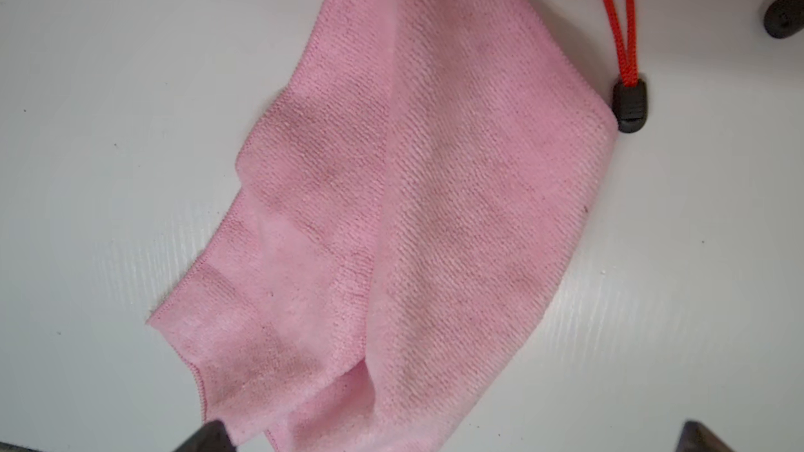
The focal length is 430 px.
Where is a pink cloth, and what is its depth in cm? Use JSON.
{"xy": [457, 163], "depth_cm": 19.6}
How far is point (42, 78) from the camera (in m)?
0.221
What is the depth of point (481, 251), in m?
0.203
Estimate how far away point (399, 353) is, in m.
0.199
